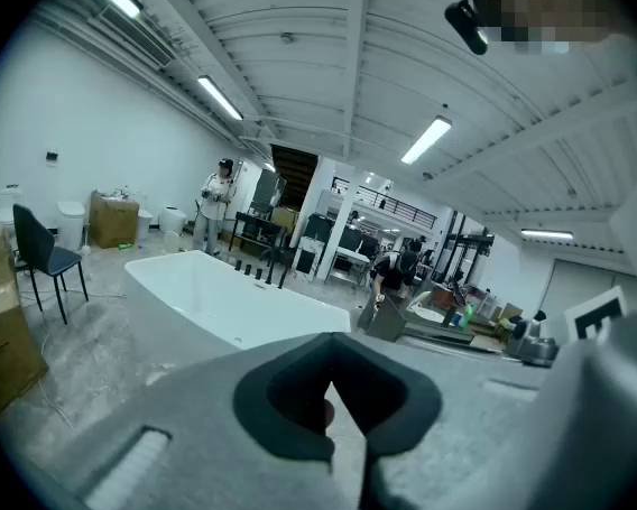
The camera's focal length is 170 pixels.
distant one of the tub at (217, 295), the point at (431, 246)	the point at (431, 246)
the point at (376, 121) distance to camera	2.08 m
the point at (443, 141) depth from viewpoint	1.81 m
